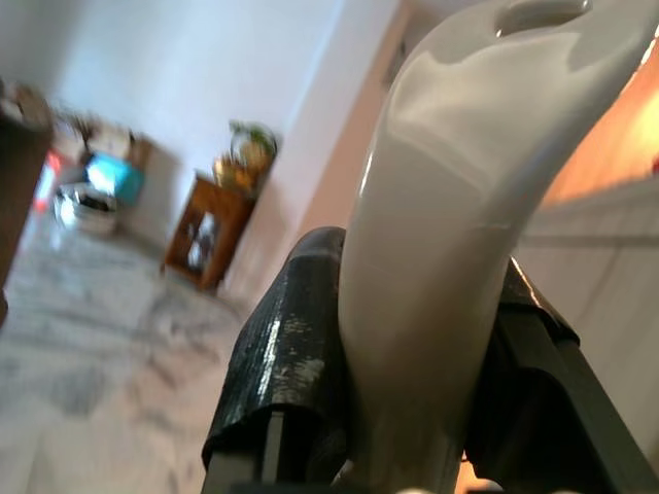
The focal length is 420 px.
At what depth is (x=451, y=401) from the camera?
62mm

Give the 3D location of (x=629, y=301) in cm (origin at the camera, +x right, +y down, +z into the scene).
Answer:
(62.1, 11.8, 86.6)

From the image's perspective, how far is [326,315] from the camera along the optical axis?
6.2cm

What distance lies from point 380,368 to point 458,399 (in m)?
0.013

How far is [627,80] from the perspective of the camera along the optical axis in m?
0.064

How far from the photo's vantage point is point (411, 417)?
0.202 feet

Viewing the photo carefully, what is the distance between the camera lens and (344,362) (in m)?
0.060

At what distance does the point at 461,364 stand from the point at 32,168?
105.3 cm

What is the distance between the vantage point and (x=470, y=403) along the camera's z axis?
0.064 meters

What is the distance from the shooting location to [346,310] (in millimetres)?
60

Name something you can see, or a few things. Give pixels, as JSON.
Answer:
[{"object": "dustpan handle", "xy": [453, 205]}]

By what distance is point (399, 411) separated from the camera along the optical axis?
61 millimetres

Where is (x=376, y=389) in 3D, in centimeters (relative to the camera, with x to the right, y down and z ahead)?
(0.7, 2.1, 6.0)
